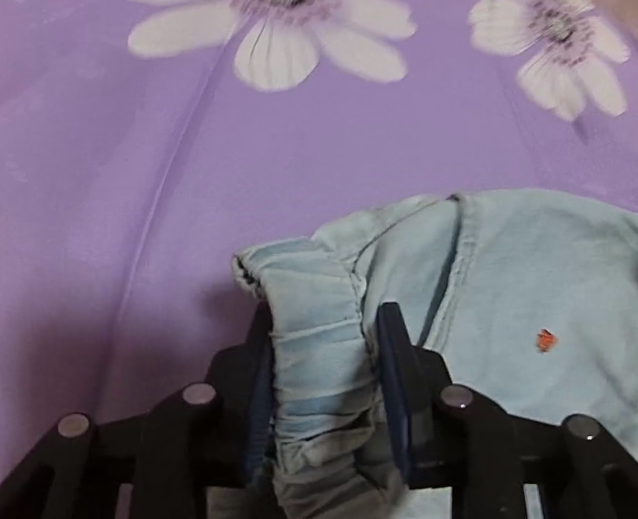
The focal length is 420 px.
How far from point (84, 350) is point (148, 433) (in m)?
0.09

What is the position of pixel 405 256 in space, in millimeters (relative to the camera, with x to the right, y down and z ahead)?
(28, -1, 136)

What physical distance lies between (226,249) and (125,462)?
11.4cm

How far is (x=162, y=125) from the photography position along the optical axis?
19.4cm

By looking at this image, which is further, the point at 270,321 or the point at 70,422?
the point at 270,321

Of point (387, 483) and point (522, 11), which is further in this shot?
point (522, 11)

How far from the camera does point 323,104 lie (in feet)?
0.79

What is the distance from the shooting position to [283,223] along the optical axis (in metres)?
0.19

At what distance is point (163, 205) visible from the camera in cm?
17.4

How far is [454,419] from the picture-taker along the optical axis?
74 mm

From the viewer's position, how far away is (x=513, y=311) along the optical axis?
175 millimetres

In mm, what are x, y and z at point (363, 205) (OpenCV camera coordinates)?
(22, -27, 209)

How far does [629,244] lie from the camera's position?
0.20 metres

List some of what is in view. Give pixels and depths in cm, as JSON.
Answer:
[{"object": "sheet", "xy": [57, 187], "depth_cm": 15.9}, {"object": "waistband", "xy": [312, 311], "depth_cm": 11.0}]

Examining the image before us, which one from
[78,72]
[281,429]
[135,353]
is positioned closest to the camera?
[281,429]

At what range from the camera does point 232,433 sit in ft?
0.24

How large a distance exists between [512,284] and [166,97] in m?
0.20

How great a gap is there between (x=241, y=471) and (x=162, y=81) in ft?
0.68
